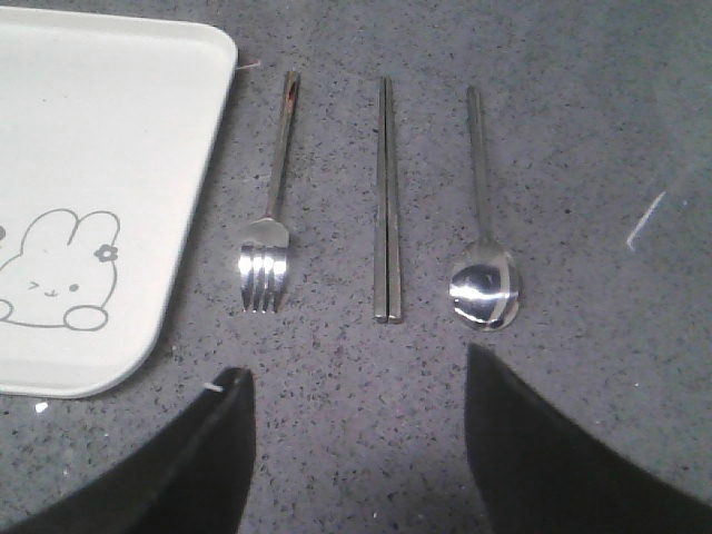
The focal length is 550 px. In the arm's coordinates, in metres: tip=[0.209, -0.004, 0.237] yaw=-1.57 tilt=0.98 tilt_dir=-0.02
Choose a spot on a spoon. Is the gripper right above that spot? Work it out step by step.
Spoon: at (485, 277)
Spot straight below the gripper: (357, 521)
Offset right in the picture ≈ 0.069 m
Offset up in the picture ≈ 0.117 m
Picture right, in the arm's axes = (cos(yaw), sin(yaw)) = (cos(-1.57), sin(-1.57)) = (0.001, -1.000)
Picture up, in the arm's axes = (-sin(yaw), cos(yaw)) = (1.000, 0.001)
Move = offset right × picture right + offset up × picture up = 0.069 × (0.001, -1.000) + 0.117 × (1.000, 0.001) = (0.117, -0.069) m
Goal = tip + move = (0.209, -0.004) + (0.117, -0.069) = (0.326, -0.073) m
Distance to move = √(0.117² + (-0.069)²) = 0.136 m
Lined up (within 0.02 m)? 0.136 ≥ 0.02, so no
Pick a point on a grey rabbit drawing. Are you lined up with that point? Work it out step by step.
Grey rabbit drawing: at (58, 284)
Spot straight below the gripper: (357, 521)
Offset right in the picture ≈ -0.149 m
Offset up in the picture ≈ 0.108 m
Picture right, in the arm's axes = (cos(yaw), sin(yaw)) = (cos(-1.57), sin(-1.57)) = (0.001, -1.000)
Picture up, in the arm's axes = (-sin(yaw), cos(yaw)) = (1.000, 0.001)
Move = offset right × picture right + offset up × picture up = -0.149 × (0.001, -1.000) + 0.108 × (1.000, 0.001) = (0.108, 0.149) m
Goal = tip + move = (0.209, -0.004) + (0.108, 0.149) = (0.317, 0.145) m
Distance to move = √(0.108² + 0.149²) = 0.184 m
Lined up (within 0.02 m)? 0.184 ≥ 0.02, so no
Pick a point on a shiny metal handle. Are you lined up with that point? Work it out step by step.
Shiny metal handle: at (293, 77)
Spot straight below the gripper: (357, 521)
Offset right in the picture ≈ -0.041 m
Offset up in the picture ≈ 0.274 m
Picture right, in the arm's axes = (cos(yaw), sin(yaw)) = (cos(-1.57), sin(-1.57)) = (0.001, -1.000)
Picture up, in the arm's axes = (-sin(yaw), cos(yaw)) = (1.000, 0.001)
Move = offset right × picture right + offset up × picture up = -0.041 × (0.001, -1.000) + 0.274 × (1.000, 0.001) = (0.274, 0.041) m
Goal = tip + move = (0.209, -0.004) + (0.274, 0.041) = (0.483, 0.037) m
Distance to move = √(0.274² + 0.041²) = 0.277 m
Lined up (within 0.02 m)? 0.277 ≥ 0.02, so no
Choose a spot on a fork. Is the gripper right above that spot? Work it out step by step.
Fork: at (265, 236)
Spot straight below the gripper: (357, 521)
Offset right in the picture ≈ -0.049 m
Offset up in the picture ≈ 0.140 m
Picture right, in the arm's axes = (cos(yaw), sin(yaw)) = (cos(-1.57), sin(-1.57)) = (0.001, -1.000)
Picture up, in the arm's axes = (-sin(yaw), cos(yaw)) = (1.000, 0.001)
Move = offset right × picture right + offset up × picture up = -0.049 × (0.001, -1.000) + 0.140 × (1.000, 0.001) = (0.140, 0.049) m
Goal = tip + move = (0.209, -0.004) + (0.140, 0.049) = (0.349, 0.045) m
Distance to move = √(0.140² + 0.049²) = 0.148 m
Lined up (within 0.02 m)? 0.148 ≥ 0.02, so no
